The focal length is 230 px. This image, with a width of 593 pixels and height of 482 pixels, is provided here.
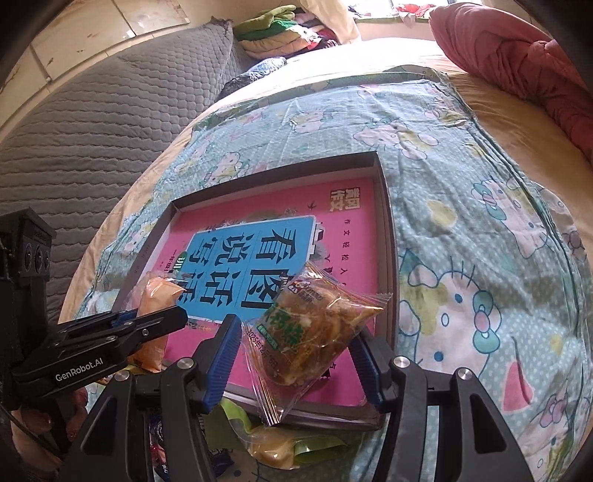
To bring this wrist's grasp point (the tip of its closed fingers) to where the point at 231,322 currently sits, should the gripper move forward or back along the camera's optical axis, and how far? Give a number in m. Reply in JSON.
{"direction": "back", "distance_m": 0.022}

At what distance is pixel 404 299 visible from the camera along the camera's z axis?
14.1 cm

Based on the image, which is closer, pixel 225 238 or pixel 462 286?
pixel 462 286

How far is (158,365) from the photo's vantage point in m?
0.143

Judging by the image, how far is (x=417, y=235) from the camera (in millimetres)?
165

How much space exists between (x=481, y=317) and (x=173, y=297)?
231mm

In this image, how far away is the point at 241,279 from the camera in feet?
0.667

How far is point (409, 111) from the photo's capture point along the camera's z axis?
10.88 inches

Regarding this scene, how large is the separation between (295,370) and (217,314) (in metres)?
0.119

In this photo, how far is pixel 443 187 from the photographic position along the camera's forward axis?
181 millimetres

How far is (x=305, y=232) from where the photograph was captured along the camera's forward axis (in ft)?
0.683

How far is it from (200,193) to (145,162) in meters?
0.599

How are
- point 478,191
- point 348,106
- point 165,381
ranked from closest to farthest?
point 165,381, point 478,191, point 348,106

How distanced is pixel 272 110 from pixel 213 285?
443 millimetres

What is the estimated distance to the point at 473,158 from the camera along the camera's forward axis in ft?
0.610

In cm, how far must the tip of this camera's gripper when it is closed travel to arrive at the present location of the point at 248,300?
7.0

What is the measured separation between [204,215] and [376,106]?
13.37 inches

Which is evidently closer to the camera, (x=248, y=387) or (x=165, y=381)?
(x=165, y=381)

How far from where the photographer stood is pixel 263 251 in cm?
21.3

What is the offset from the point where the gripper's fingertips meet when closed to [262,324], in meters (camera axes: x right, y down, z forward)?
(-0.017, -0.004, -0.019)

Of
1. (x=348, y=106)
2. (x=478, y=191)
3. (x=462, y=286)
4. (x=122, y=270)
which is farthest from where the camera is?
(x=348, y=106)

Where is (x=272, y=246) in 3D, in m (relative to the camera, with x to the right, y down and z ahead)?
(-0.020, -0.013, 0.213)

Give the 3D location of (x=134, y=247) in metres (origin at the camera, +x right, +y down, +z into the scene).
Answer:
(-0.276, -0.022, 0.325)

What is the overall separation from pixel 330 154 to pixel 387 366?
0.263m

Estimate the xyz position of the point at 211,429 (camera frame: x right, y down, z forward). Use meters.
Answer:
(-0.056, 0.116, 0.116)

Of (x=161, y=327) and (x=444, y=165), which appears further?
(x=444, y=165)

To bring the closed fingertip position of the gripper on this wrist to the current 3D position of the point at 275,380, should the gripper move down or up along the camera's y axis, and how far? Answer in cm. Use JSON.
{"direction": "down", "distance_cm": 2.0}
